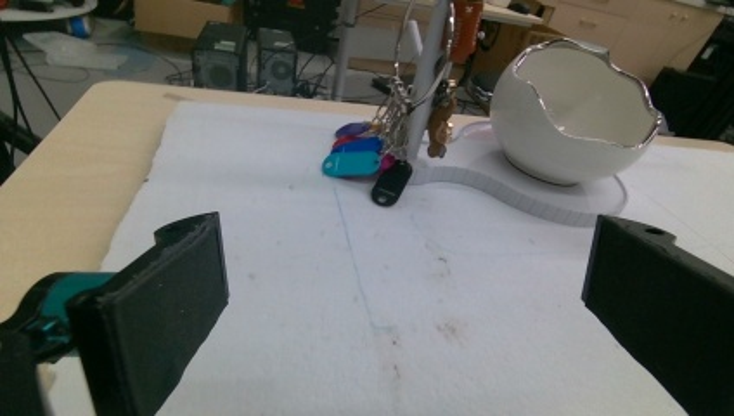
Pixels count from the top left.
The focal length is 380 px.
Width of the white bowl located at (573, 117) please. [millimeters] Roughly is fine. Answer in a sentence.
The white bowl located at (573, 117) has a width of 124 millimetres.

